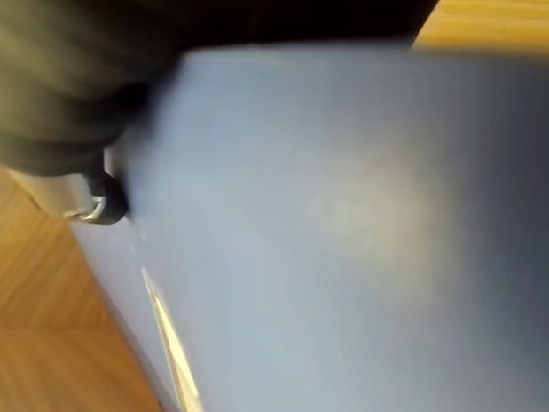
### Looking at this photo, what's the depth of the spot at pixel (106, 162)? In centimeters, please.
approx. 12.9cm

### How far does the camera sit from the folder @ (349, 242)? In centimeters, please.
approx. 4.1cm

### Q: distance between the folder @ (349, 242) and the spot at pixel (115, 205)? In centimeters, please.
approx. 11.4cm

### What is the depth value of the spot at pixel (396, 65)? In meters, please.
approx. 0.031m

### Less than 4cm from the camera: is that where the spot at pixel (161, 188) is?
no

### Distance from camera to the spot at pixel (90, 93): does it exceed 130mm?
no

